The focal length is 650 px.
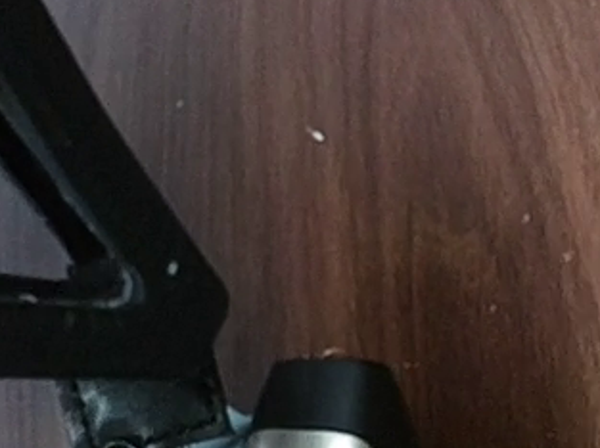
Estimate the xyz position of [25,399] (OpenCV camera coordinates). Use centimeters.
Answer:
(-9.9, 6.2, 21.2)

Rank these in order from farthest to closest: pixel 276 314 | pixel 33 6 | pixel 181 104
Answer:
pixel 181 104 > pixel 276 314 > pixel 33 6

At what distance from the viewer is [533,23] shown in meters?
0.136

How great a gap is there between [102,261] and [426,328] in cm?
7.0

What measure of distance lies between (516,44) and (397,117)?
0.033m

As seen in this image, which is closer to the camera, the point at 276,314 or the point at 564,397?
the point at 564,397

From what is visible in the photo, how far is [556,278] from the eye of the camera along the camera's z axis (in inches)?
4.69

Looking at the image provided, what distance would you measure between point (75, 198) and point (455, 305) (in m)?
0.080

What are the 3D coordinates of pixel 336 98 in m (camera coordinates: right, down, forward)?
(0.009, -0.032, 0.163)

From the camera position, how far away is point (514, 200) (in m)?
0.129

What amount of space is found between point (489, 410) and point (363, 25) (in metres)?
0.102

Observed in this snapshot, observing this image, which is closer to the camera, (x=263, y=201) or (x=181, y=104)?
(x=263, y=201)

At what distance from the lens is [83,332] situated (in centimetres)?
8.3

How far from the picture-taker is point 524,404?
11.6 centimetres

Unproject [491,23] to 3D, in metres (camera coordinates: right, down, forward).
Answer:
(0.045, -0.047, 0.142)

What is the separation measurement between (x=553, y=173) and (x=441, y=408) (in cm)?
5.3

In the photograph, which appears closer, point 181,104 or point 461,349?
point 461,349

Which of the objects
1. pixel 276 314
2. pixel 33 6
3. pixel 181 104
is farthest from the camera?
pixel 181 104

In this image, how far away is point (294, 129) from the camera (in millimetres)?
169

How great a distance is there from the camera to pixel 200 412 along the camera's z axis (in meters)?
0.116

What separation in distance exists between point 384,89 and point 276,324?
0.208ft

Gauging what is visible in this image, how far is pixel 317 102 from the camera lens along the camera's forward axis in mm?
167

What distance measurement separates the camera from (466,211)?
0.134 m
